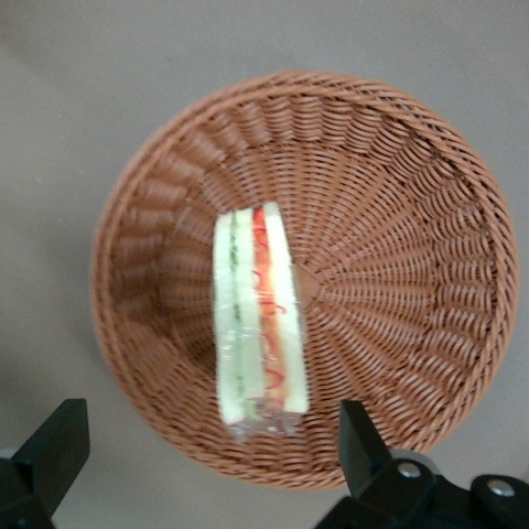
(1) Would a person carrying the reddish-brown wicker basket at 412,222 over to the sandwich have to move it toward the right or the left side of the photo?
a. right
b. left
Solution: b
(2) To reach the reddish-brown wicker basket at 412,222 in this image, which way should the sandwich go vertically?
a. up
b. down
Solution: a
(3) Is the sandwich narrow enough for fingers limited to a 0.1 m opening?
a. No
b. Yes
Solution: b
